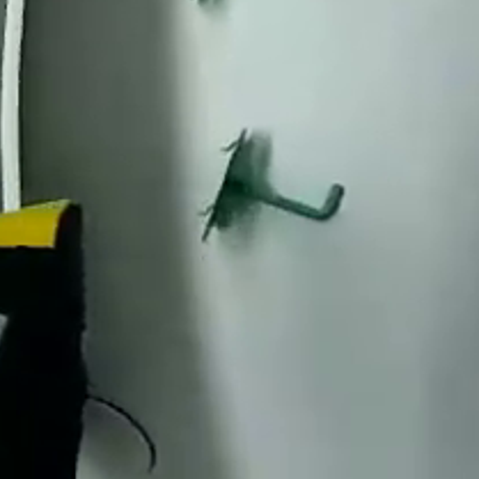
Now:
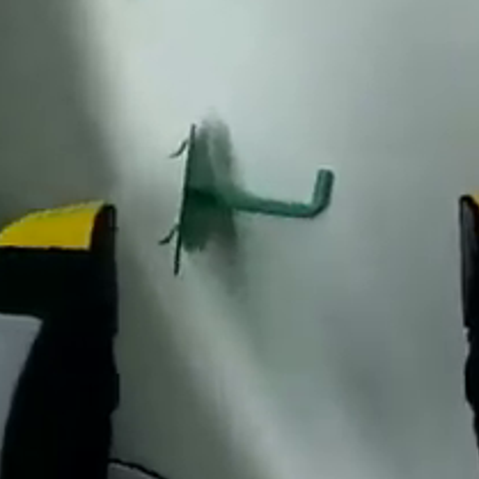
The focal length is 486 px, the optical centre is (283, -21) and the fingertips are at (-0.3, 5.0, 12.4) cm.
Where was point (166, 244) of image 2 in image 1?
[202, 216]
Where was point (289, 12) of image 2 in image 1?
[340, 57]
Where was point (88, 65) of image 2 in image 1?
[175, 73]
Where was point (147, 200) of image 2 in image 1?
[197, 182]
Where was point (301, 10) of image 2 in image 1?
[350, 57]
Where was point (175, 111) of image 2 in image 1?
[236, 118]
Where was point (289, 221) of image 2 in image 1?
[302, 219]
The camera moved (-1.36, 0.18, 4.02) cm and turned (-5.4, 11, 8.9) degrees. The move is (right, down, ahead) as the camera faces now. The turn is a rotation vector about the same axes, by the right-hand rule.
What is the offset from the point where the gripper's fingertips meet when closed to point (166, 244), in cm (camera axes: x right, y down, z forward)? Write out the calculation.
In image 1: (202, 216)
Lens distortion: noticeable, but triangulation still works here
Without the rotation = (202, 216) rotated by (5.4, -11, -8.9) degrees = (143, 187)
Disparity in y = 187 - 244 = -57 px
Pixels from centre = 187 - (-21) = 208 px
Depth = (focal length * move down - pixels from centre * move ahead) / disparity = (486 * 0.18 - 208 * 4.02) / (-57) = (87.48 - 836.16) / (-57) = -748.68 / (-57) = 13.1 cm
Right of the camera: about -3.6 cm
Down from the camera: about 8.2 cm
Offset = (right, down, depth) - fingertips = (-3.6, 8.2, 13.1) - (-0.3, 5.0, 12.4) = (-3.3, 3.2, 0.7) cm
Between the fingers? no
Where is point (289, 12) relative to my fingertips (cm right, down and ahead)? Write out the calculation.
In image 1: (340, 57)
Lens distortion: small
Without the rotation = (340, 57) rotated by (5.4, -11, -8.9) degrees = (254, 8)
Disparity in x = 254 - 289 = -35 px
Pixels from centre = 254 - 283 = -29 px
Depth = (focal length * move right - pixels from centre * move ahead) / disparity = (486 * (-1.36) - (-29) * 4.02) / (-35) = (-660.96 - (-116.58)) / (-35) = -544.38 / (-35) = 15.6 cm
Right of the camera = (x - centre x) * depth / focal length = (289 - 283) * 15.6 / 486 = 0.2 cm
Down from the camera = (y - centre y) * depth / focal length = (12 - (-21)) * 15.6 / 486 = 1.1 cm
Offset = (right, down, depth) - fingertips = (0.2, 1.1, 15.6) - (-0.3, 5.0, 12.4) = (0.5, -3.9, 3.2) cm
Between the fingers? no
